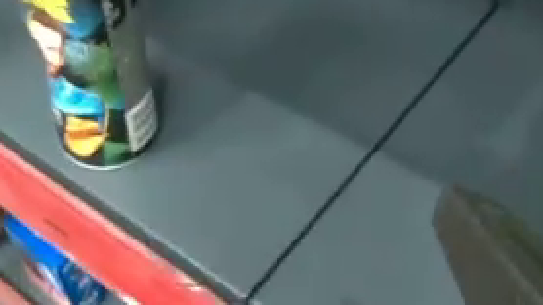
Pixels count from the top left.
Please estimate how far the point at (280, 130) lies from the point at (79, 188). Answer in cm. Answer in a sentence. The distance is about 12.9 centimeters.
How far does the point at (538, 96) sit from the point at (196, 182) (cm)? Answer in a sentence. They're about 21.7 centimeters apart.
Say how far the point at (270, 69) is from the point at (469, 61). Answer in cm. Answer in a sentence. I'd say 12.7 centimeters.
